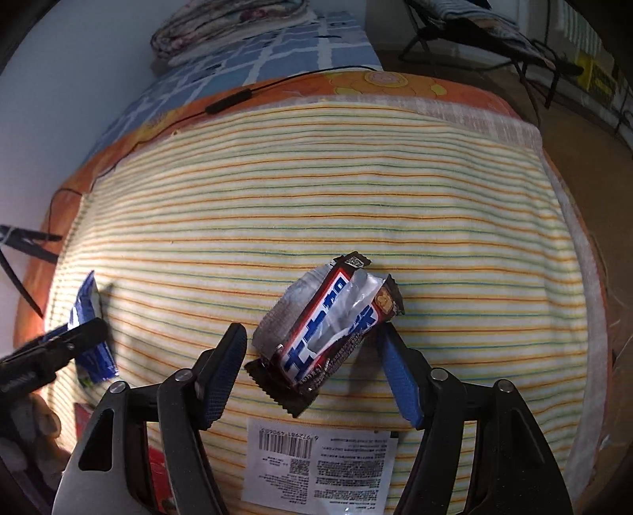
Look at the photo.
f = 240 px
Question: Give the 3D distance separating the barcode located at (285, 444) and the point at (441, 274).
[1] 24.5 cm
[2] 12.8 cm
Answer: 2

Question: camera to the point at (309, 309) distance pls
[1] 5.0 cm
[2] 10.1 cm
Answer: 2

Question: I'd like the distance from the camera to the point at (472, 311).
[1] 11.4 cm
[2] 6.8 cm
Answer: 1

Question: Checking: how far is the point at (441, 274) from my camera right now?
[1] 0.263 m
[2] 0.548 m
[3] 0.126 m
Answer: 3

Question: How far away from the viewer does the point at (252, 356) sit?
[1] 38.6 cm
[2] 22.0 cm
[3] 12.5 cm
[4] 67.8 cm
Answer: 3

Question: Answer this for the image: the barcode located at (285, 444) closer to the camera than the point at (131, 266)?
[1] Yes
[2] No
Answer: 1

